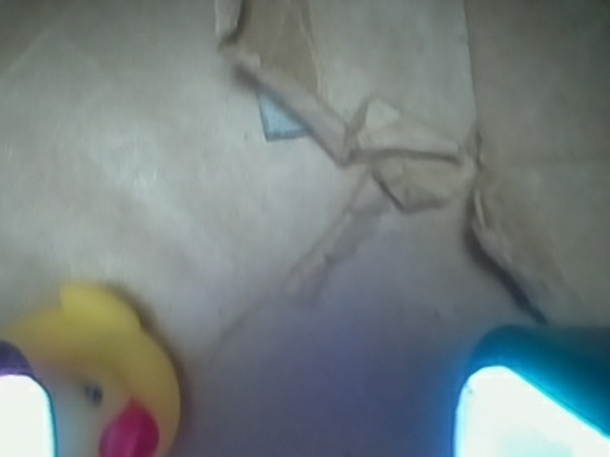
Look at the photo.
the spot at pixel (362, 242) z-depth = 4.0 in
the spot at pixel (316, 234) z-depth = 4.0 in
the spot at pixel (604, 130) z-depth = 4.0 in
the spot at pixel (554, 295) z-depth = 3.9 in
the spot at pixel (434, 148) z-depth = 4.0 in
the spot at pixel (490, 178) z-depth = 4.0 in
